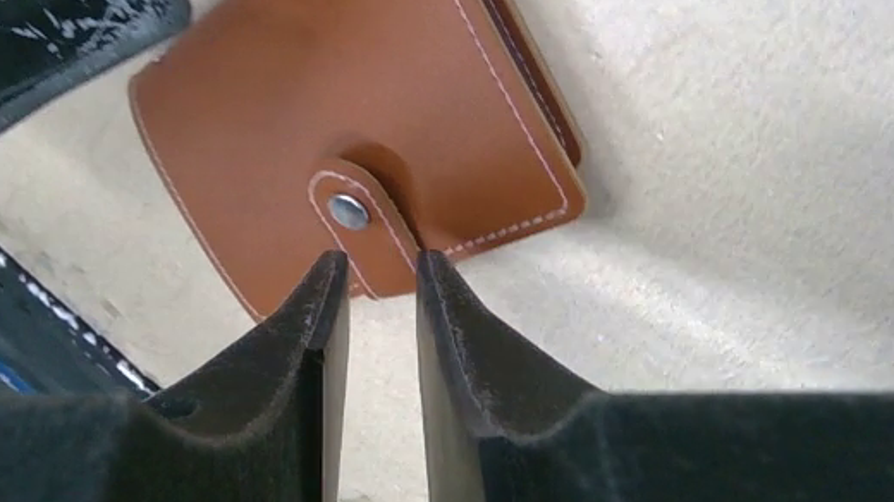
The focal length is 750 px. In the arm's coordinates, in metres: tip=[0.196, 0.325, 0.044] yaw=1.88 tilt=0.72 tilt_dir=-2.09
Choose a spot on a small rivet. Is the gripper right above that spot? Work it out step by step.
Small rivet: pixel (346, 210)
Going straight down, the gripper lands at: (414, 237)
Offset right in the image: about -0.016 m
Offset up in the image: about 0.003 m
Image right, in the arm's axes = (cos(yaw), sin(yaw)) = (cos(1.88), sin(1.88)) = (-0.304, 0.953)
Image up, in the arm's axes = (-sin(yaw), cos(yaw)) = (-0.953, -0.304)
Move = offset right * image right + offset up * image up = -0.016 * (-0.304, 0.953) + 0.003 * (-0.953, -0.304) = (0.002, -0.016) m
Goal = tip + move = (0.196, 0.325) + (0.002, -0.016) = (0.198, 0.309) m
Distance to move = sqrt(0.002^2 + (-0.016)^2) = 0.016 m
Lined up (within 0.02 m)? 0.016 < 0.02, so yes
